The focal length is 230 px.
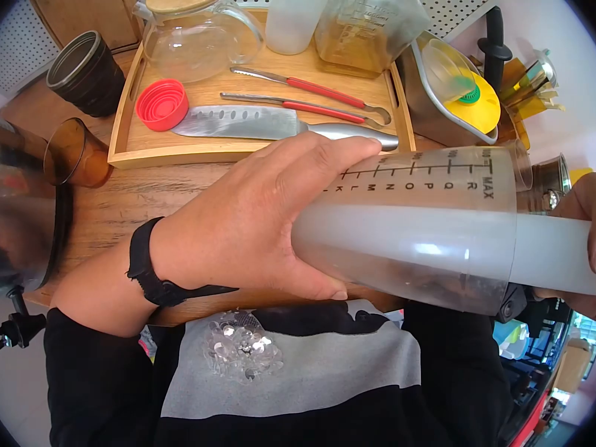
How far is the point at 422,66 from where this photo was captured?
212 mm

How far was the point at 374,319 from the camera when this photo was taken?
20.4 cm

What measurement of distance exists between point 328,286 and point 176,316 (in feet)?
0.68

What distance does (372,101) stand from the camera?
0.920ft

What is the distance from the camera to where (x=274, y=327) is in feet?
0.63

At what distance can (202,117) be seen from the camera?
0.765 ft

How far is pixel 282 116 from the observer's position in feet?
0.81

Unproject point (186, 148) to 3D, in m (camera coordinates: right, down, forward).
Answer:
(-0.115, -0.078, 0.209)

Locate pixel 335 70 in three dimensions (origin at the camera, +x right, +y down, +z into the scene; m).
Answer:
(0.054, -0.213, 0.265)

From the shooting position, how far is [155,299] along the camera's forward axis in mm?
143

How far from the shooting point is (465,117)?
0.27 m

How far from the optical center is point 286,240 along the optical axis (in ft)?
0.46

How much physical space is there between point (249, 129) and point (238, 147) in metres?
0.04

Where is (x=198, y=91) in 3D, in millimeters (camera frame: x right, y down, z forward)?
(-125, -169, 237)
